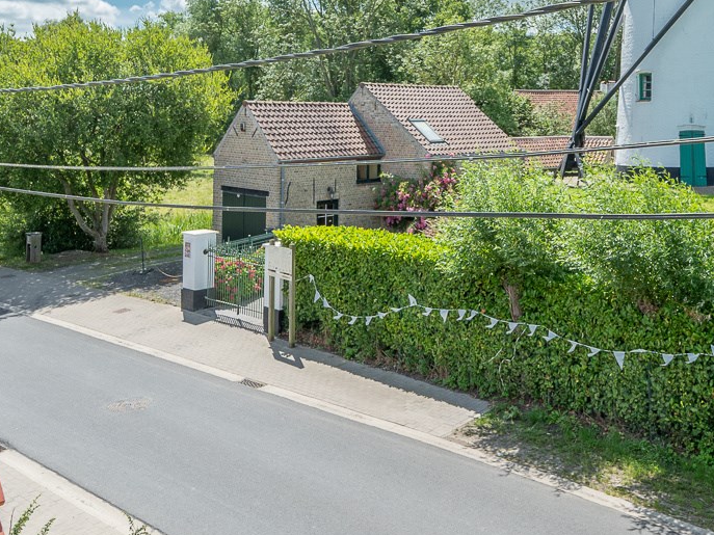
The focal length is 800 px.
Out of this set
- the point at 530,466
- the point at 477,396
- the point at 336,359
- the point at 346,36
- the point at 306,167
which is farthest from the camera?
the point at 346,36

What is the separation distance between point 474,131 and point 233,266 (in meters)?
9.07

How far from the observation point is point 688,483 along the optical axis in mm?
10221

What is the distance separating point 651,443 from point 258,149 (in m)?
15.0

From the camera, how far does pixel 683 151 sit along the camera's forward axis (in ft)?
71.6

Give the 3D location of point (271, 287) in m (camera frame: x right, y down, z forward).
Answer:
(-1.50, 0.24, 17.12)

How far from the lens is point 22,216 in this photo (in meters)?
27.9

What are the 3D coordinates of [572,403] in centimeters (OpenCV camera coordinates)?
(332, 199, 1224)

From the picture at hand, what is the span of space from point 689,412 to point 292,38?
106 feet

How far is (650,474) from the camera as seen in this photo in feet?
34.6

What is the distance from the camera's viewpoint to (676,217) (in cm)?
498

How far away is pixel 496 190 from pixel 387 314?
408 centimetres

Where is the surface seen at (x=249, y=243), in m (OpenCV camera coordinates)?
(-2.52, -0.81, 22.11)

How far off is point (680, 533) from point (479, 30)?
3198cm

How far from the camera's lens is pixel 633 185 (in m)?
10.8

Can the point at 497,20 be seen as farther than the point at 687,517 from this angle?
No

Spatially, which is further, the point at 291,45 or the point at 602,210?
the point at 291,45

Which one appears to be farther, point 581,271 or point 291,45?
point 291,45

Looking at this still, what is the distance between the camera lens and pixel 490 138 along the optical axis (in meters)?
25.0

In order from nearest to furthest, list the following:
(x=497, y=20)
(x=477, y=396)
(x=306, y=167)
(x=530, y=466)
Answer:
(x=497, y=20) → (x=530, y=466) → (x=477, y=396) → (x=306, y=167)

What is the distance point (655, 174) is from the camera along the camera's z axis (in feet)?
35.3

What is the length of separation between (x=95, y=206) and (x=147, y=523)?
1792 centimetres

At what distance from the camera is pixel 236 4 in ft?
154
